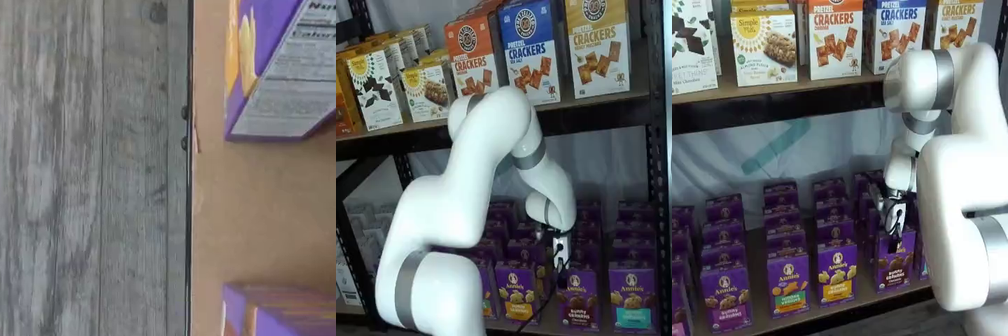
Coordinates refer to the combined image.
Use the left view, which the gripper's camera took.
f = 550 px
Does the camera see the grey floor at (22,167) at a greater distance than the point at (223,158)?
Yes.
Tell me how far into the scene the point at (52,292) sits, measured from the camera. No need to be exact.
About 39 cm from the camera.
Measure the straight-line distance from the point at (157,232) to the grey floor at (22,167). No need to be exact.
The distance is about 11 cm.
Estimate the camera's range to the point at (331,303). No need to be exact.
Maybe 21 cm.
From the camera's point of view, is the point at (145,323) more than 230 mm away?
Yes.
